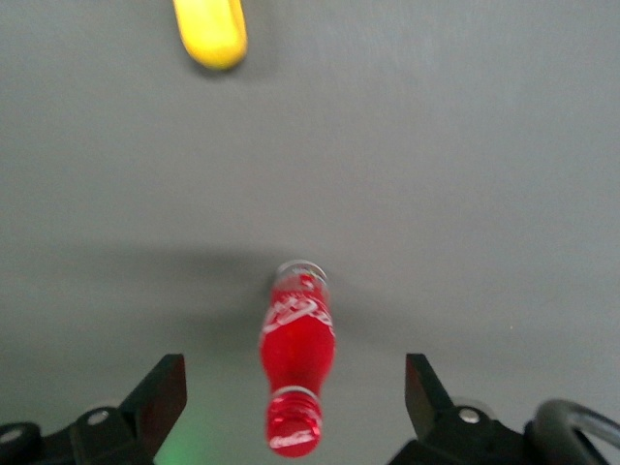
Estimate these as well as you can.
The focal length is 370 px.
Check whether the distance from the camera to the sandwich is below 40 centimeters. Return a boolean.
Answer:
Not in frame.
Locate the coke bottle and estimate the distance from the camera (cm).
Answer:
(x=298, y=354), 20 centimeters
